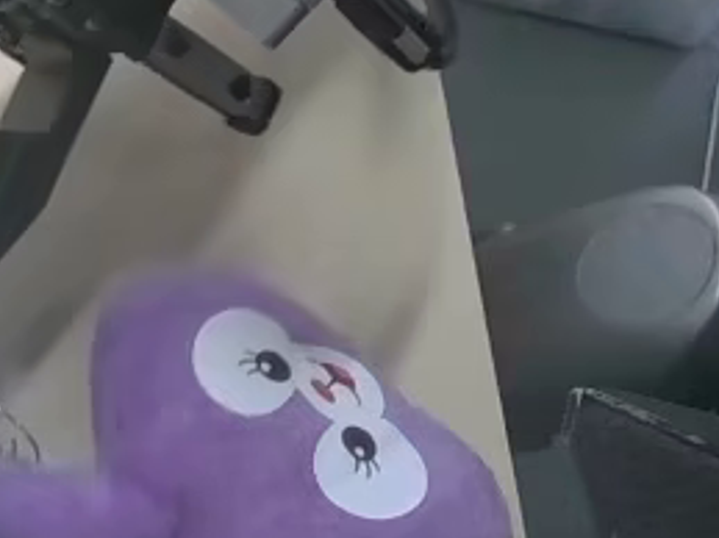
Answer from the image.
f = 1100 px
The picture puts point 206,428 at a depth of 21.0 centimetres.
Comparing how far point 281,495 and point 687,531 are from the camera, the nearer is point 687,531.
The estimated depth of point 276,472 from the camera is 20.9 centimetres.
